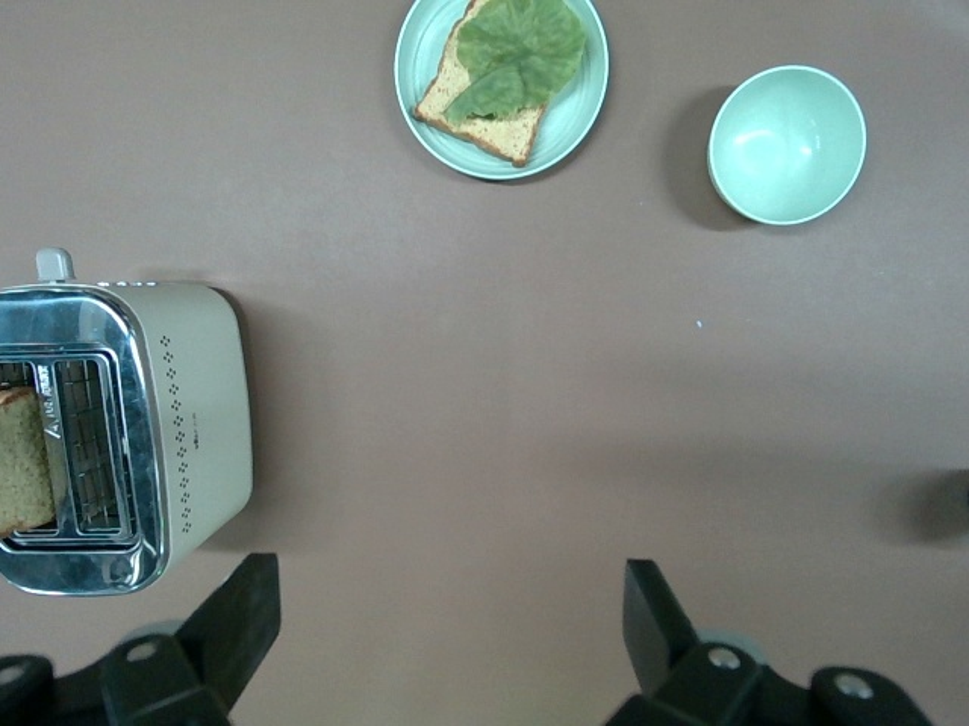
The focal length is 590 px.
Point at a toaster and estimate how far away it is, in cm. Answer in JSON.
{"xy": [132, 366], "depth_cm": 44.2}
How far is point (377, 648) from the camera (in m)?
0.66
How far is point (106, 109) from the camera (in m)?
0.58
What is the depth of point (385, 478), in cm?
63.0
